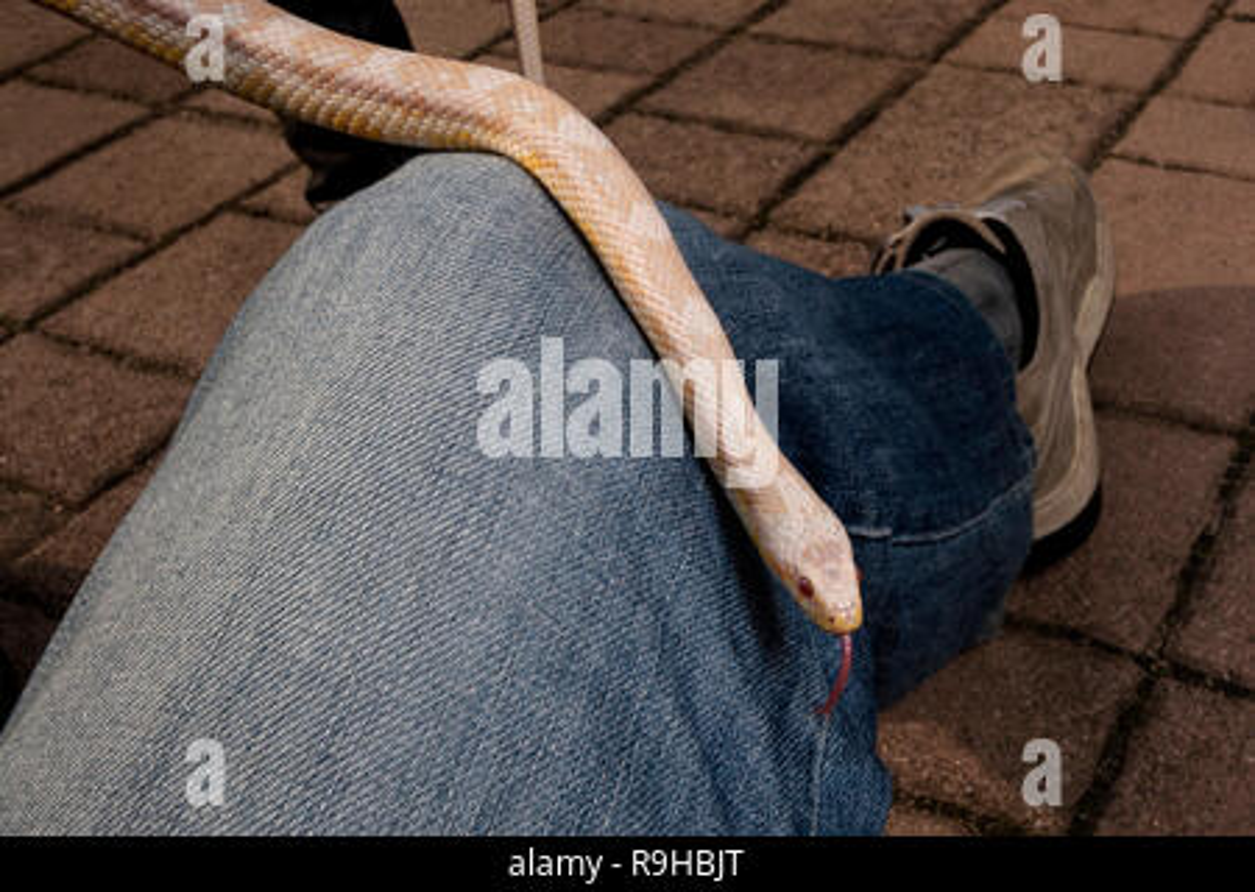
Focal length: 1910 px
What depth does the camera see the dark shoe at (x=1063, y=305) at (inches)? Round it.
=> 45 in
